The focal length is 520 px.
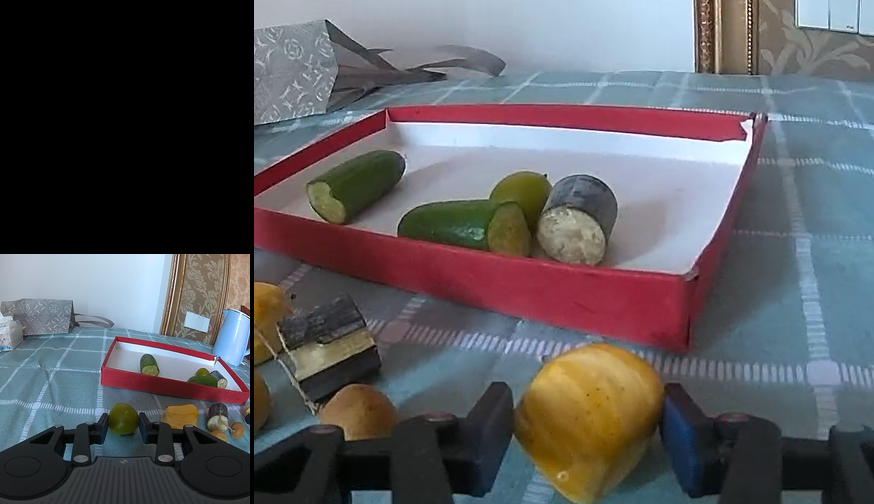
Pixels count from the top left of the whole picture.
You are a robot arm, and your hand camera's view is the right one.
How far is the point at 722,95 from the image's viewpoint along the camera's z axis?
507mm

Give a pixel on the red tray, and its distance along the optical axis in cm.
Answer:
[489, 280], 21.4 cm

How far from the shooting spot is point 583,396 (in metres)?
0.125

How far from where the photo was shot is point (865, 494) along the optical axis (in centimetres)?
5.9

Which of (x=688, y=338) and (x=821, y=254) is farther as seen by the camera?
(x=821, y=254)

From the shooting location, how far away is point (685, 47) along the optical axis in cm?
73.2

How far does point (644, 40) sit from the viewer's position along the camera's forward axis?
29.22 inches

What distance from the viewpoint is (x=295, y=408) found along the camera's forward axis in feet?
0.614

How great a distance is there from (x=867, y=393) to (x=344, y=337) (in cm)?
19.4

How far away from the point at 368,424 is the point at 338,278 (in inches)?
5.32

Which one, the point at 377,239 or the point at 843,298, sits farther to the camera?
the point at 377,239

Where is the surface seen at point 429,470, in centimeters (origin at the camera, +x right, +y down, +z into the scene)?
(-2.1, 3.3, 7.4)

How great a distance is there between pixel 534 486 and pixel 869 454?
0.353ft

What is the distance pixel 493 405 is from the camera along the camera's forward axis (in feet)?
0.373

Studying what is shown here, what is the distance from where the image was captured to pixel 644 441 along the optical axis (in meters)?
0.126

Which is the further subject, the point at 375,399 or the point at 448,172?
the point at 448,172

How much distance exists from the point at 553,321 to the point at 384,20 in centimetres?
80.9

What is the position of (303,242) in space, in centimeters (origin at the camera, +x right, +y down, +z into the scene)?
(-14.5, -0.6, 27.1)
